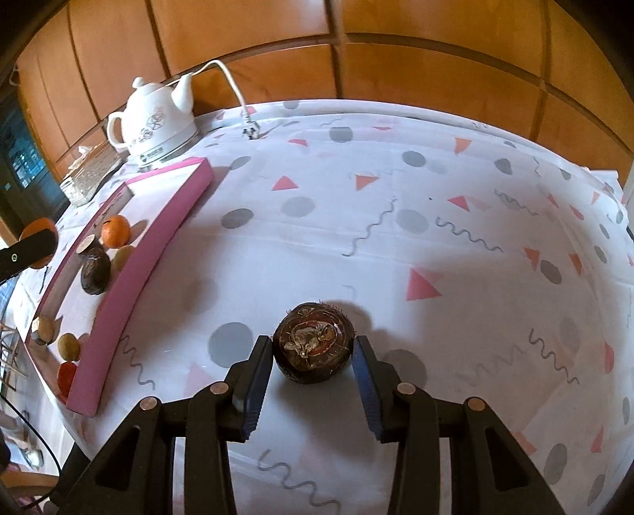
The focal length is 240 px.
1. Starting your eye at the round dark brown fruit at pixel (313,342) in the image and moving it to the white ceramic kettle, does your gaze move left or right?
Left
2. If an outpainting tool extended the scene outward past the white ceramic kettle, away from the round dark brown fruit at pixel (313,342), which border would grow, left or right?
Left
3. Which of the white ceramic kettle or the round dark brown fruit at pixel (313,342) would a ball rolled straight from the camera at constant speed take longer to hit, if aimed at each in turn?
The white ceramic kettle
